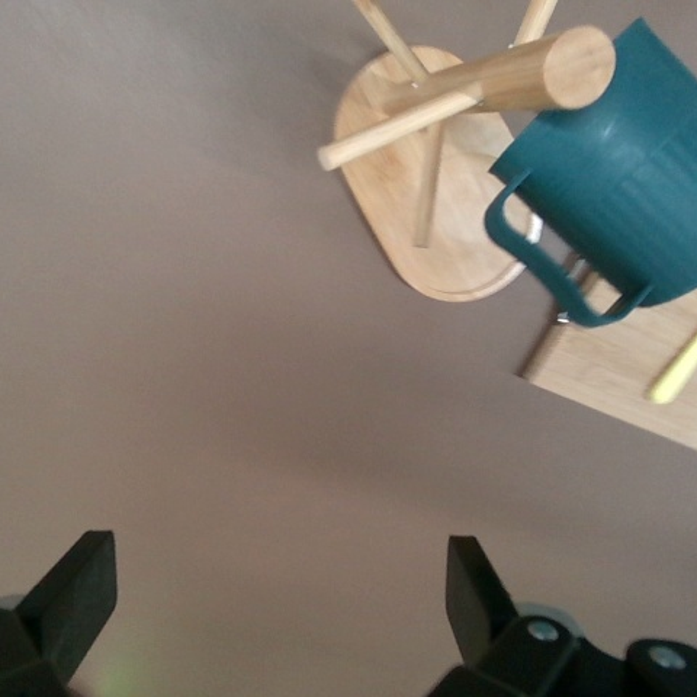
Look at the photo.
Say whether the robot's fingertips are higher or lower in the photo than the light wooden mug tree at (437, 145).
lower
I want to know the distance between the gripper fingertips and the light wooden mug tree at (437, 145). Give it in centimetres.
roughly 26.1 cm
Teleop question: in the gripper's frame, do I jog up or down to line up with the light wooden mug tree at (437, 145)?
up
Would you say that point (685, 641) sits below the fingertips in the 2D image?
yes
